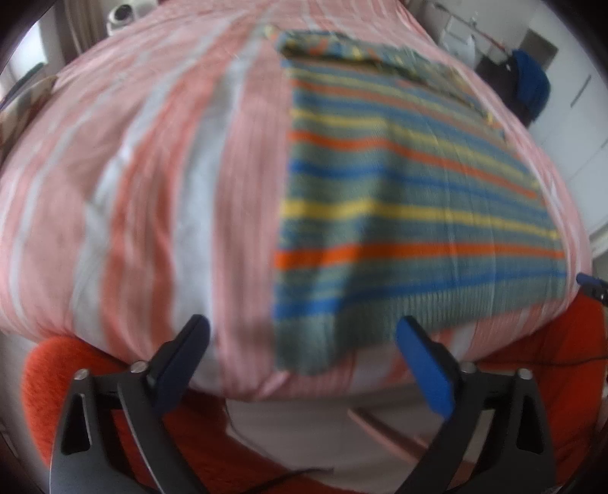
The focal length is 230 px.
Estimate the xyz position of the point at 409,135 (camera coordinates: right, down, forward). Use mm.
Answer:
(93, -100, 169)

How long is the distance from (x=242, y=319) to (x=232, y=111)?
16.0 centimetres

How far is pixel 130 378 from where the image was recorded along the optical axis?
2.05 inches

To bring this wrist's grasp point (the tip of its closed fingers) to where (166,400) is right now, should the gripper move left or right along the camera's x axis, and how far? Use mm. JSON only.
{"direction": "left", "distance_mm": 45}

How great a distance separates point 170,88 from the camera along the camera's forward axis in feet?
0.566

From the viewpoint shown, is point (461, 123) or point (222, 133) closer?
point (222, 133)

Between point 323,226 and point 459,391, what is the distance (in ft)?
0.358

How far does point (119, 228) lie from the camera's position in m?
0.128

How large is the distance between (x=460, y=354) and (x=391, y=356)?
0.240 ft

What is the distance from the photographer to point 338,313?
0.398 ft

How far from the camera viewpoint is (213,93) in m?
0.172

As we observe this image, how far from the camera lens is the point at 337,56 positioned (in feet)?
0.718

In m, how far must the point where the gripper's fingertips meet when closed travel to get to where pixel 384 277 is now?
0.053

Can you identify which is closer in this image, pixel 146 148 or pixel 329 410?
pixel 146 148

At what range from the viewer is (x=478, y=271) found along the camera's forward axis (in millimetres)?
144

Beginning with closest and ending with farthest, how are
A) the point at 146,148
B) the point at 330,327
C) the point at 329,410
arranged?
the point at 330,327 < the point at 146,148 < the point at 329,410

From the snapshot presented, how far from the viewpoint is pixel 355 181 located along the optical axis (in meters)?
0.145

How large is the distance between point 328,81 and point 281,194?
147 millimetres

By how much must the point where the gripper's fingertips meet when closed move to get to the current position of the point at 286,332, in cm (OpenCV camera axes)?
(-0.7, 0.8, -1.1)

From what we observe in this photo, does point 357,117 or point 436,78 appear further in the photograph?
point 436,78

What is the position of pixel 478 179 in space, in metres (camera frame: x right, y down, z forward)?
(0.169, -0.069, 0.169)

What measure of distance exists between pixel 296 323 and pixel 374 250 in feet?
0.200

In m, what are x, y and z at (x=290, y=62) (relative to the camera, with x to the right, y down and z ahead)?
(-0.011, -0.207, 0.196)

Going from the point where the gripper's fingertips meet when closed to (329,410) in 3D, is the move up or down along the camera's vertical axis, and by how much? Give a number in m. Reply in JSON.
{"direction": "down", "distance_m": 0.435}

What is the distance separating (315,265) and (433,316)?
0.085m

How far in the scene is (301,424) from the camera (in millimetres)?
562

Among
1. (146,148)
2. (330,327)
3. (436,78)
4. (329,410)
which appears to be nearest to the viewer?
(330,327)
